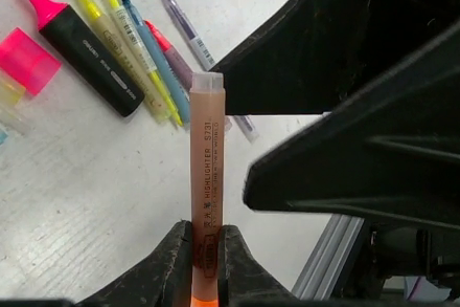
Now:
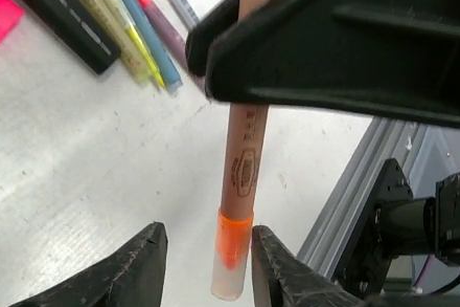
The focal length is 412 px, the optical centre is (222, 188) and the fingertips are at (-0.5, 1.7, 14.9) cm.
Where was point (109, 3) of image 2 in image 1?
[133, 50]
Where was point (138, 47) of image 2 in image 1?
[159, 90]
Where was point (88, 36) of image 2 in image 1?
[116, 83]
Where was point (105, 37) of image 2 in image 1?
[130, 82]
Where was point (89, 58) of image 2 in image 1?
[116, 102]
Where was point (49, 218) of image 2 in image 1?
[80, 252]
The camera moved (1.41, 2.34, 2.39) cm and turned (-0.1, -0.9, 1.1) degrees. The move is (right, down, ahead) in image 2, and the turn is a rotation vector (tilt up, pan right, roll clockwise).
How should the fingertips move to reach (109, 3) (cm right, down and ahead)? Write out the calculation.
Match in image 1: (133, 50)
Lens distortion: small
With the camera's turn undone = (133, 50) rotated by (0.1, 0.9, -1.1) degrees = (137, 51)
Shift in y = 51 - 3 = 48 px
Pixels from centre = 51 - 188 = -137 px
Depth = (focal length × move down - pixels from centre × move ahead) / shift = (412 × 2.34 - (-137) × 2.39) / 48 = (964.08 - (-327.43)) / 48 = 1291.51 / 48 = 26.9 cm
Right of the camera ≈ -7.5 cm
Down from the camera ≈ -12.2 cm
From the fingertips = (right, down, depth) - fingertips = (-7.5, -12.2, 26.9) - (-0.5, 1.7, 14.9) = (-7.0, -13.9, 12.0) cm
Between the fingers? no
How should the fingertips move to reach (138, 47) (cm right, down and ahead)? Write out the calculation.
Match in image 1: (159, 90)
Lens distortion: small
With the camera's turn undone = (159, 90) rotated by (0.1, 0.9, -1.1) degrees = (164, 91)
Shift in y = 91 - 47 = 44 px
Pixels from centre = 91 - 188 = -97 px
Depth = (focal length × move down - pixels from centre × move ahead) / shift = (412 × 2.34 - (-97) × 2.39) / 44 = (964.08 - (-231.83)) / 44 = 1195.91 / 44 = 27.2 cm
Right of the camera = (x - centre x) × depth / focal length = (138 - 222) × 27.2 / 412 = -5.5 cm
Down from the camera = (y - centre y) × depth / focal length = (47 - 188) × 27.2 / 412 = -9.3 cm
From the fingertips = (right, down, depth) - fingertips = (-5.5, -9.3, 27.2) - (-0.5, 1.7, 14.9) = (-5.0, -11.0, 12.3) cm
Between the fingers? no
